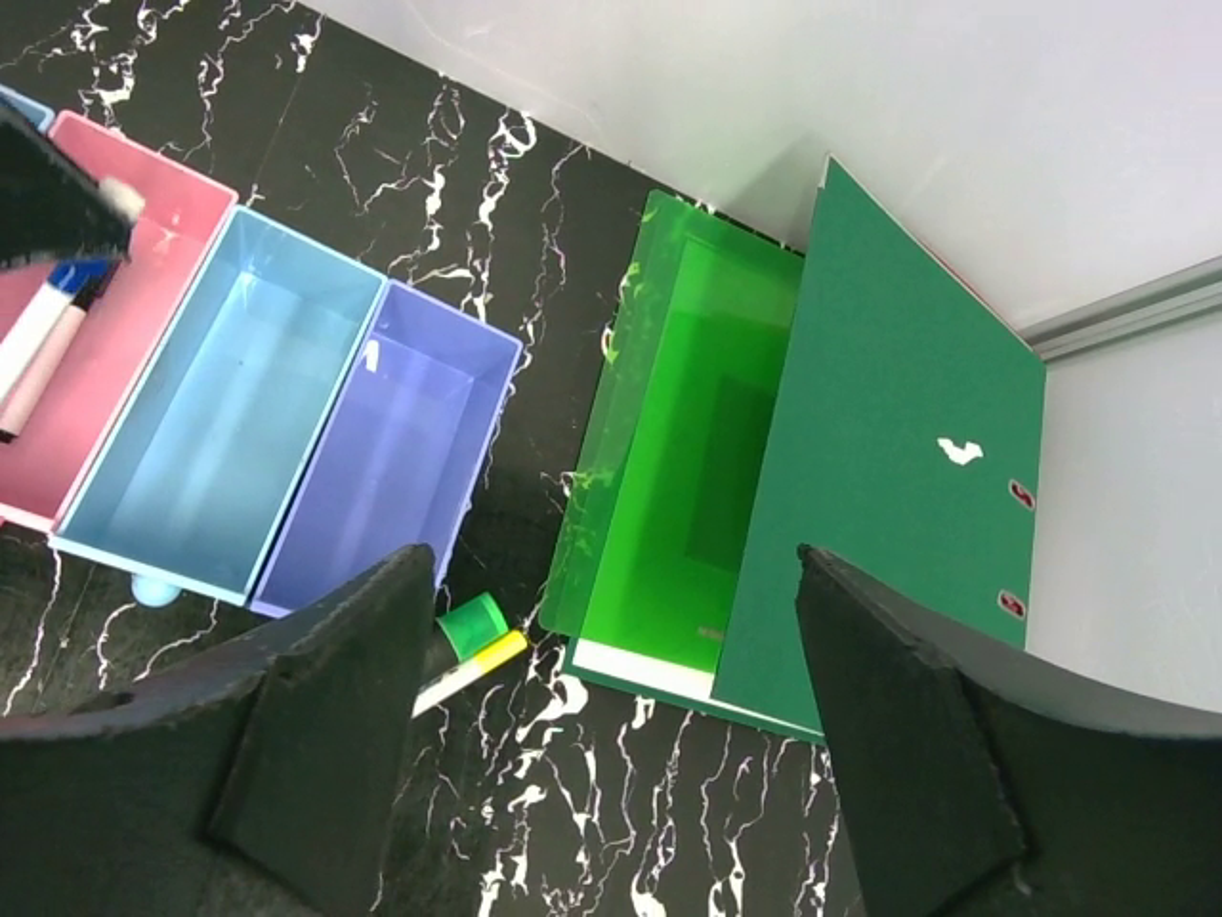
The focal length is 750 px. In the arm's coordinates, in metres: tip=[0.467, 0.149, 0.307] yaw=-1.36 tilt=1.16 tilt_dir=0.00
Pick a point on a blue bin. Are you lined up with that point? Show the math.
Blue bin: at (180, 505)
Where the gripper would land if lowered straight down: (391, 620)
Offset right in the picture ≈ -0.107 m
Offset up in the picture ≈ 0.055 m
Picture right, in the arm's axes = (cos(yaw), sin(yaw)) = (cos(-1.36), sin(-1.36)) = (0.209, -0.978)
Picture up, in the arm's axes = (-sin(yaw), cos(yaw)) = (0.978, 0.209)
Move = offset right * picture right + offset up * picture up = -0.107 * (0.209, -0.978) + 0.055 * (0.978, 0.209) = (0.031, 0.116) m
Goal = tip + move = (0.467, 0.149) + (0.031, 0.116) = (0.498, 0.265) m
Length of the move = sqrt(0.031^2 + 0.116^2) = 0.120 m
Lined up (within 0.02 m)? 0.120 >= 0.02, so no
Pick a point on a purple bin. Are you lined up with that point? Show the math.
Purple bin: at (396, 463)
Where the gripper would land if lowered straight down: (391, 620)
Offset right in the picture ≈ -0.004 m
Offset up in the picture ≈ 0.087 m
Picture right, in the arm's axes = (cos(yaw), sin(yaw)) = (cos(-1.36), sin(-1.36)) = (0.209, -0.978)
Picture up, in the arm's axes = (-sin(yaw), cos(yaw)) = (0.978, 0.209)
Move = offset right * picture right + offset up * picture up = -0.004 * (0.209, -0.978) + 0.087 * (0.978, 0.209) = (0.084, 0.022) m
Goal = tip + move = (0.467, 0.149) + (0.084, 0.022) = (0.551, 0.171) m
Length of the move = sqrt(0.084^2 + 0.022^2) = 0.087 m
Lined up (within 0.02 m)? 0.087 >= 0.02, so no
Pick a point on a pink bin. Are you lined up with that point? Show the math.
Pink bin: at (44, 467)
Where the gripper would land if lowered straight down: (391, 620)
Offset right in the picture ≈ -0.164 m
Offset up in the picture ≈ 0.068 m
Picture right, in the arm's axes = (cos(yaw), sin(yaw)) = (cos(-1.36), sin(-1.36)) = (0.209, -0.978)
Picture up, in the arm's axes = (-sin(yaw), cos(yaw)) = (0.978, 0.209)
Move = offset right * picture right + offset up * picture up = -0.164 * (0.209, -0.978) + 0.068 * (0.978, 0.209) = (0.032, 0.175) m
Goal = tip + move = (0.467, 0.149) + (0.032, 0.175) = (0.499, 0.324) m
Length of the move = sqrt(0.032^2 + 0.175^2) = 0.178 m
Lined up (within 0.02 m)? 0.178 >= 0.02, so no
